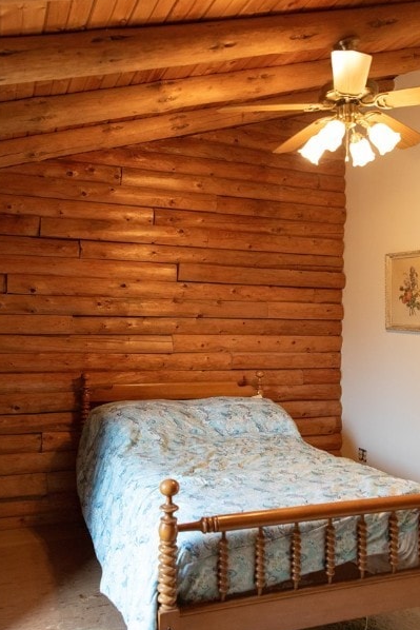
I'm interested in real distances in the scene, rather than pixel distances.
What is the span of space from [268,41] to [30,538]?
3.59 metres

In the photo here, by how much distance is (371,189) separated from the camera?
16.5 feet

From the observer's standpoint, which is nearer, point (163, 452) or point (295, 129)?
point (163, 452)

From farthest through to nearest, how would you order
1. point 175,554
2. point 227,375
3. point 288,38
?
point 227,375 → point 288,38 → point 175,554

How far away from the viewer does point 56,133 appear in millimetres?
3785

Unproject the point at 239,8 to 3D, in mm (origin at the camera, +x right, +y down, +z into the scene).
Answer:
(144, -1498, 2717)

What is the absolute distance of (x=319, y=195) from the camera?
5.26m

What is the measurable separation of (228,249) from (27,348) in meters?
1.87

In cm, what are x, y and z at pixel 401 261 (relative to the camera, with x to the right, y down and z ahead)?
(158, -44, 466)

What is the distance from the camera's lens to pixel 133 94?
3.23 meters

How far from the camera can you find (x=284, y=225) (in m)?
5.11

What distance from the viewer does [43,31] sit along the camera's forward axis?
94.5 inches

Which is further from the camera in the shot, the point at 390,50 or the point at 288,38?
the point at 390,50

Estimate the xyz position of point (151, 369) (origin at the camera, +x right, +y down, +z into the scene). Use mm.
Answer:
(-484, 443, 4583)

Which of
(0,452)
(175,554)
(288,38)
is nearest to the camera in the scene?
(175,554)

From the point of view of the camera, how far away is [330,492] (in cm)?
280

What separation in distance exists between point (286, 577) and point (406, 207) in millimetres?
3246

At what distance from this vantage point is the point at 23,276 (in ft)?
13.7

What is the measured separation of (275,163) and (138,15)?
272 centimetres

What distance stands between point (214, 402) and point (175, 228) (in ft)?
4.83

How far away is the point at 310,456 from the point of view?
365 cm

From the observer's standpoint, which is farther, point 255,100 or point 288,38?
point 255,100

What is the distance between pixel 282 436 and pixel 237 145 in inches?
98.2
